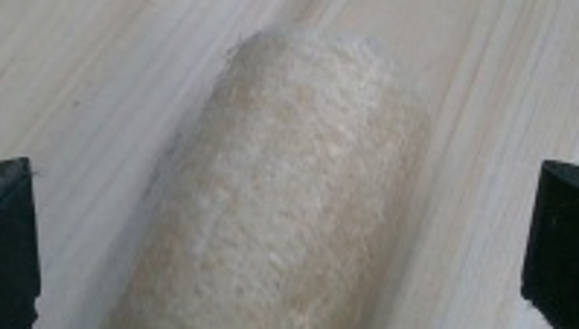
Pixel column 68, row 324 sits 15.4 centimetres from the camera.
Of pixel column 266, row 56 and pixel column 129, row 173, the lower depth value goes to pixel column 266, row 56.
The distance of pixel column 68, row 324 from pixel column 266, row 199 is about 7.1 centimetres.
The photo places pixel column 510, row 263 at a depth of 16.7 centimetres.
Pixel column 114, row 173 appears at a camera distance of 17.1 centimetres.
